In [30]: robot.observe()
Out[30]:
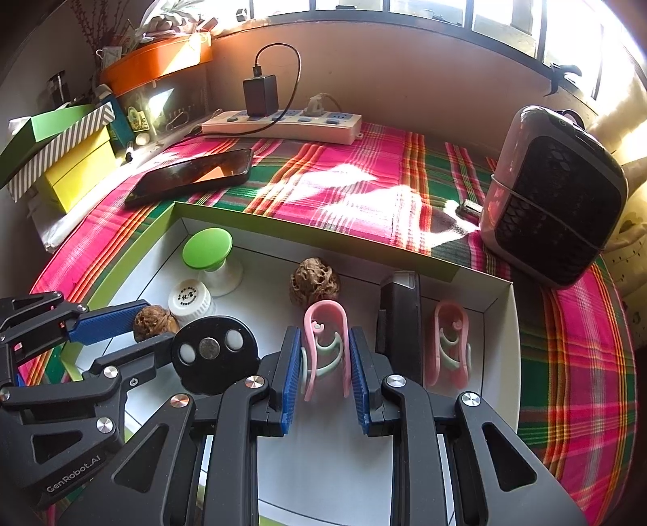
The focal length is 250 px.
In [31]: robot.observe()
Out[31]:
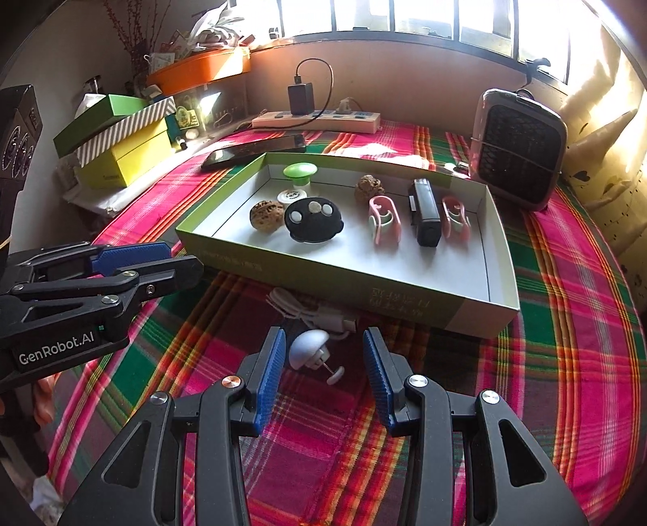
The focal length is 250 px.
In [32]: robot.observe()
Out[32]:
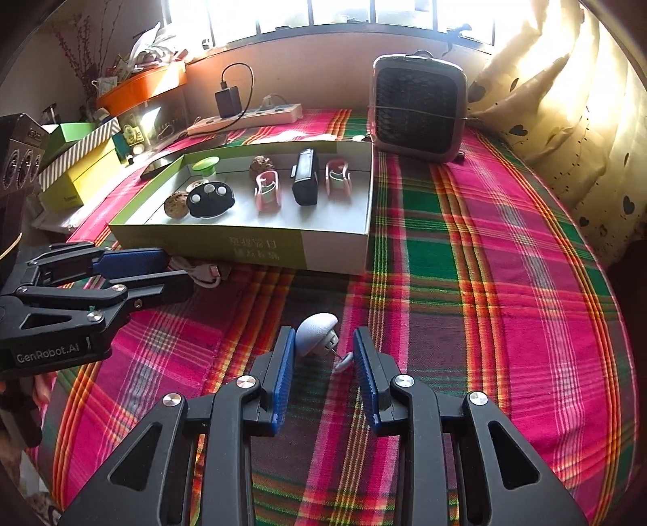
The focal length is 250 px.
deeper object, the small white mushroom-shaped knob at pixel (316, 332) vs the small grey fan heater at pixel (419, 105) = small grey fan heater
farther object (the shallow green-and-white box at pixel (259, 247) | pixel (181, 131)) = pixel (181, 131)
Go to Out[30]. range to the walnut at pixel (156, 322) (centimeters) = 11.2
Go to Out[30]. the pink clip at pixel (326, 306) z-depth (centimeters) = 12.3
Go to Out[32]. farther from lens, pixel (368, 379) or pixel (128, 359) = pixel (128, 359)
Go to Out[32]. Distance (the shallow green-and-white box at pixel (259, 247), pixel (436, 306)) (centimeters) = 11.7
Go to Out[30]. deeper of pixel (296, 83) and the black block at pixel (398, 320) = pixel (296, 83)
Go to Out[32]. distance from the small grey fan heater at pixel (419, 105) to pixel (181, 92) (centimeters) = 64.6
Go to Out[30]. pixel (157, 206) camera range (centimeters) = 22.0
